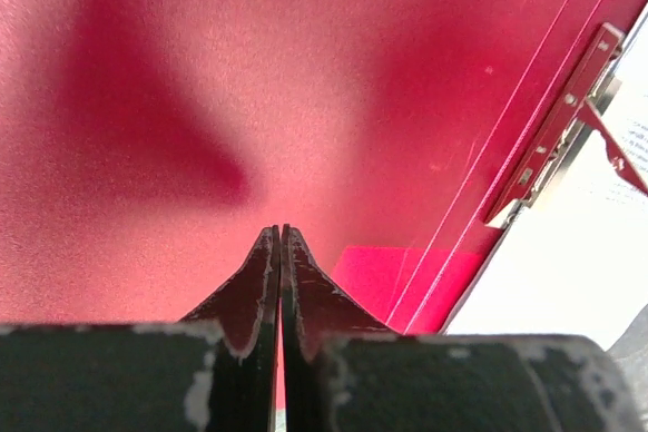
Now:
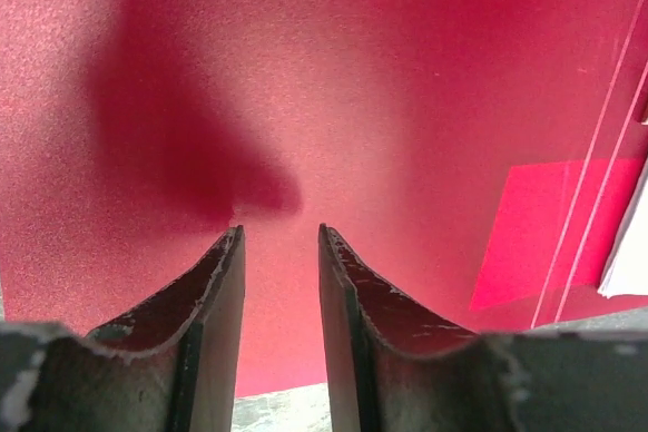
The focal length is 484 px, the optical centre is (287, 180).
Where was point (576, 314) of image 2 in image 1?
hidden
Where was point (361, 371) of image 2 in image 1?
on the gripper
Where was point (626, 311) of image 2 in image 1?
hidden
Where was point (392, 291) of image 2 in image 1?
on the gripper
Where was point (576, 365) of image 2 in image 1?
on the gripper
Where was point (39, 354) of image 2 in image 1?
on the gripper
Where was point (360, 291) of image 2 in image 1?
on the gripper
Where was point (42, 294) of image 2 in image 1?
out of view
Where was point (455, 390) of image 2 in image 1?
on the gripper
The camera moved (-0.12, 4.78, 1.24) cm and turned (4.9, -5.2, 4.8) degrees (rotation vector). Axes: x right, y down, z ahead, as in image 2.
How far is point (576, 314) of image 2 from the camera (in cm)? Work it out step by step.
Same point in image 1: hidden, so can't triangulate
Estimated depth ≈ 26.4 cm
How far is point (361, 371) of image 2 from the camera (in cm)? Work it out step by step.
Same point in image 1: it moves with the camera, so can't triangulate
Estimated depth ≈ 6.7 cm
